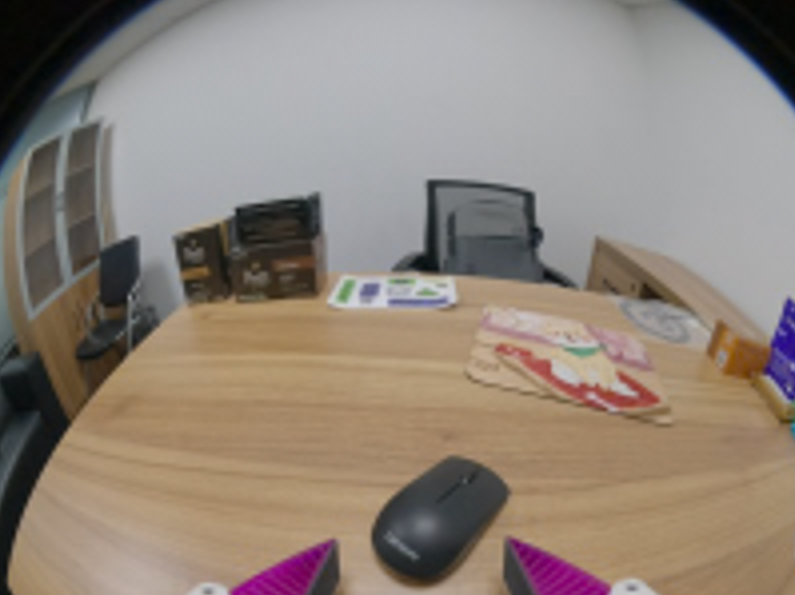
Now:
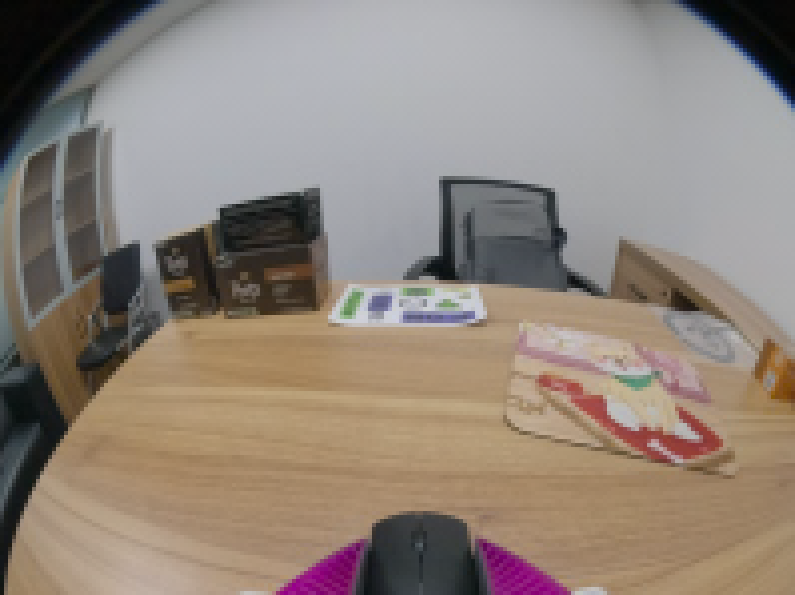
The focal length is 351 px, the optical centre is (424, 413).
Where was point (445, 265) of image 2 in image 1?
[429, 261]
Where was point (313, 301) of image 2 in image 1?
[314, 288]
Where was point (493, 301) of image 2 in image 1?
[465, 289]
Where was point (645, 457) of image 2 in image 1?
[583, 405]
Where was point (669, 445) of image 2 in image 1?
[605, 397]
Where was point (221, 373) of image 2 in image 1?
[239, 343]
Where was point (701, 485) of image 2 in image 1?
[634, 428]
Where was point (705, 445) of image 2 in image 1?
[641, 400]
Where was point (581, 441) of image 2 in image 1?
[527, 389]
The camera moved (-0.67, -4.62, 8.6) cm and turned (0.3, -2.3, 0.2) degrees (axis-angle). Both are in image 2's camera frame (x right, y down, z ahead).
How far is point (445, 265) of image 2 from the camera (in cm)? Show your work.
Match in image 1: (429, 261)
Lens distortion: too large to triangulate
Depth by eye ≈ 112.5 cm
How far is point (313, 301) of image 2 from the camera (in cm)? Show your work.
Match in image 1: (314, 288)
Lens distortion: too large to triangulate
Depth by eye ≈ 43.5 cm
